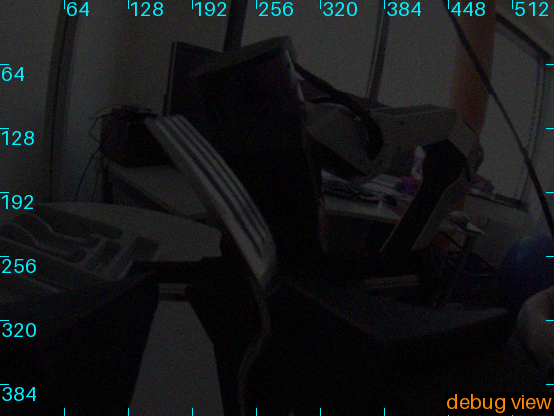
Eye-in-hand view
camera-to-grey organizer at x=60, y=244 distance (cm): 60
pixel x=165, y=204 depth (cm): 101
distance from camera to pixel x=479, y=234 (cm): 153
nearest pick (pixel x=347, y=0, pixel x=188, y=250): pixel x=188, y=250
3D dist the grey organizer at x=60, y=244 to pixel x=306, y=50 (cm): 214
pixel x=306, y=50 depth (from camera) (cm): 219
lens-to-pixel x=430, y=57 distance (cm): 235
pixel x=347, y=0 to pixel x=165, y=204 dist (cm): 216
